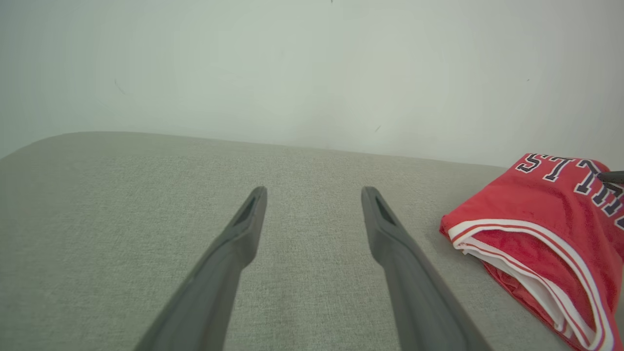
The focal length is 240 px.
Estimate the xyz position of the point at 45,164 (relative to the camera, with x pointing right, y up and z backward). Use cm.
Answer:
(-32.5, 0.5, -27.7)

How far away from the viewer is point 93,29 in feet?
1.350

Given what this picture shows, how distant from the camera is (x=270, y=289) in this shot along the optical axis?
0.624 ft

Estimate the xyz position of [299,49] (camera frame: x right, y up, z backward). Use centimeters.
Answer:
(-2.1, 24.3, -48.6)

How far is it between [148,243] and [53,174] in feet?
0.571

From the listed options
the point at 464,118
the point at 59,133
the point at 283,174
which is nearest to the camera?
the point at 283,174

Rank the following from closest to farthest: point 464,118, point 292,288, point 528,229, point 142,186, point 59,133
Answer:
point 292,288 < point 528,229 < point 142,186 < point 59,133 < point 464,118

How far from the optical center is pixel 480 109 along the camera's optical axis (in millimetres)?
636

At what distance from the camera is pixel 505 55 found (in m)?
0.565

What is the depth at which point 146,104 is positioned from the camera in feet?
1.613

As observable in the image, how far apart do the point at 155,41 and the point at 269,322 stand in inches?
20.20

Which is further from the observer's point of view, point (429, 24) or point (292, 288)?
point (429, 24)

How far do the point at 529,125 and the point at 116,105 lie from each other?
1087mm

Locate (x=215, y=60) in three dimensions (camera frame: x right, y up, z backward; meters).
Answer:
(-0.187, 0.215, -0.471)

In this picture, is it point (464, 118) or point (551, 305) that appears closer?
point (551, 305)

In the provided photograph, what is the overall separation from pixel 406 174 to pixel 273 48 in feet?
1.160

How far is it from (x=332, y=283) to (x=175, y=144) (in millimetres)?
302

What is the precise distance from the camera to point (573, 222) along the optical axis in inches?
8.69

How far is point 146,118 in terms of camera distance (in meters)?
0.507

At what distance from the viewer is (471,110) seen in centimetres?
63.2

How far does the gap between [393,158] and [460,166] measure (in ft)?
0.525

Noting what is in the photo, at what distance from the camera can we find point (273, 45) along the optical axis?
0.473 m

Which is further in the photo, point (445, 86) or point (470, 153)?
point (470, 153)
